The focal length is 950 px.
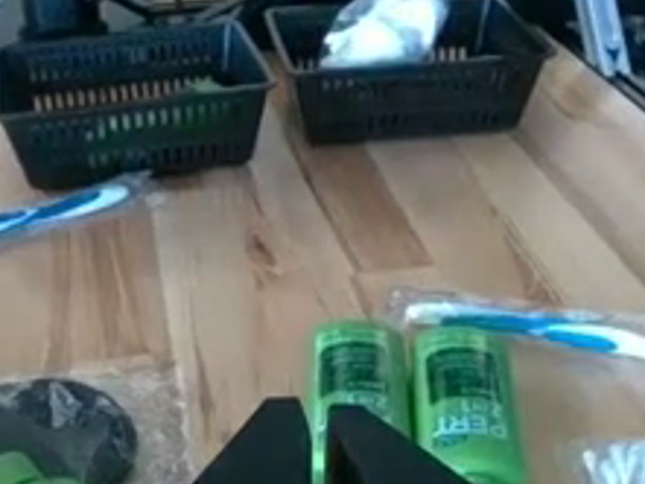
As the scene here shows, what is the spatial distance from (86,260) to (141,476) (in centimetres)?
15.7

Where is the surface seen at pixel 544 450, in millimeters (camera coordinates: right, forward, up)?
(83, 362, -79)

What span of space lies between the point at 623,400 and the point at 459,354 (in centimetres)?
7.0

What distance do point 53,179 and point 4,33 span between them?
0.656 feet

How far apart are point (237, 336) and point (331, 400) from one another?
7.8 centimetres

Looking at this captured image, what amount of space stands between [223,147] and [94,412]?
0.225 meters

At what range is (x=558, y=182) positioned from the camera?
1.777 ft

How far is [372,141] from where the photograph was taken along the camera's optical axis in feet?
1.911

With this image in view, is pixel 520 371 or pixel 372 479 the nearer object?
pixel 372 479

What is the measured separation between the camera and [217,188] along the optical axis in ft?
1.753

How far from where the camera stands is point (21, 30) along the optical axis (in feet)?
2.174

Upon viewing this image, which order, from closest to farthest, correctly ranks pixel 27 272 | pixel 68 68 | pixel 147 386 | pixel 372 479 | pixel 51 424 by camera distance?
pixel 372 479, pixel 51 424, pixel 147 386, pixel 27 272, pixel 68 68

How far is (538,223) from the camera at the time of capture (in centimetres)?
50.4

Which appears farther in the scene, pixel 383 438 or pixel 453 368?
pixel 453 368

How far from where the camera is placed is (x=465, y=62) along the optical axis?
560 mm

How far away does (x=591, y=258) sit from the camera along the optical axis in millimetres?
476

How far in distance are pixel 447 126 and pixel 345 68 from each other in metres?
0.077

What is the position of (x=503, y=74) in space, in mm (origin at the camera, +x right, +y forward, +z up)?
(103, 567, 96)

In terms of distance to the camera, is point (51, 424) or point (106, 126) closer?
point (51, 424)

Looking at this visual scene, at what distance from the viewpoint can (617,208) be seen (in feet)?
1.692

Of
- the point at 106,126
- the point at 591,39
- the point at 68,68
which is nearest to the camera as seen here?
the point at 106,126

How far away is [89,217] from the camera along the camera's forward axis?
50.7 cm

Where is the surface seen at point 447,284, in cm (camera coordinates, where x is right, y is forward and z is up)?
(5.8, 45.6, -2.1)
